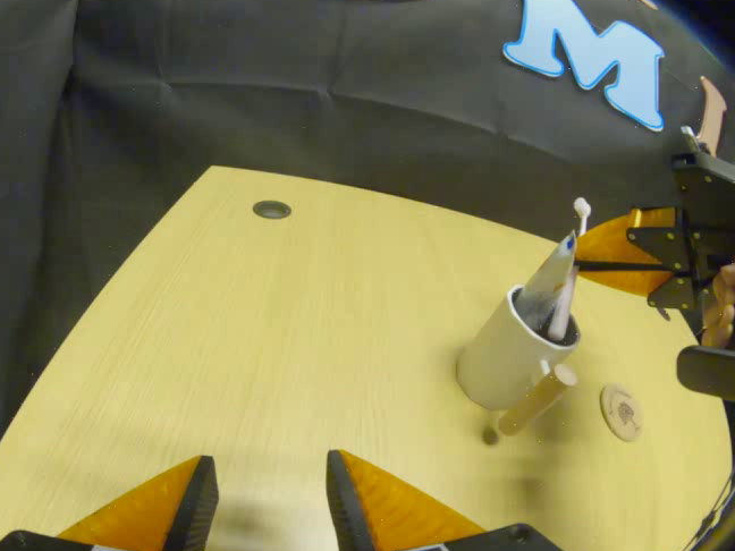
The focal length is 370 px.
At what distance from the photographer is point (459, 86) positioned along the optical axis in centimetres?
59.6

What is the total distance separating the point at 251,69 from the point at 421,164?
1.265 feet

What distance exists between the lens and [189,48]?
0.520 m

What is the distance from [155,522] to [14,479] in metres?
0.246

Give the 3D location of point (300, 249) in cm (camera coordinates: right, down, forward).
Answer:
(-9.5, -4.2, 51.2)

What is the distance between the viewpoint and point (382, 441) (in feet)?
0.996

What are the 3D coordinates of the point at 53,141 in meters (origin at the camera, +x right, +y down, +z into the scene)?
(-0.644, -0.369, 0.522)

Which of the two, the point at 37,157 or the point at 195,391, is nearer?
the point at 195,391

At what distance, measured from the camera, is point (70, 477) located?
0.170m

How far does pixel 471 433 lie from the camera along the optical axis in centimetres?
33.6

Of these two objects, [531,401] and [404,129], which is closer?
[531,401]

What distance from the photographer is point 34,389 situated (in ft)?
0.707

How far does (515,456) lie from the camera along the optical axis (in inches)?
12.78

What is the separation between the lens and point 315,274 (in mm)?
477

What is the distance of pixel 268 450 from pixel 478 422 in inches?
8.72

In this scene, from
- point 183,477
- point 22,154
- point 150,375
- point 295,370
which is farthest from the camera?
point 22,154

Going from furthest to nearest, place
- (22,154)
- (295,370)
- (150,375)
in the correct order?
(22,154), (295,370), (150,375)

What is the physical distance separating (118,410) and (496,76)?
0.825 meters

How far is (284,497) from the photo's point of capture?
0.232 m

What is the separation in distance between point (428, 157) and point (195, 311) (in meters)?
0.541

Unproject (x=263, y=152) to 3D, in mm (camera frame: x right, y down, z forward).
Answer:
(-192, -283, 668)

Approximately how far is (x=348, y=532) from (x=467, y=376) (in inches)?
12.27

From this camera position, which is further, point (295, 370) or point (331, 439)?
point (295, 370)
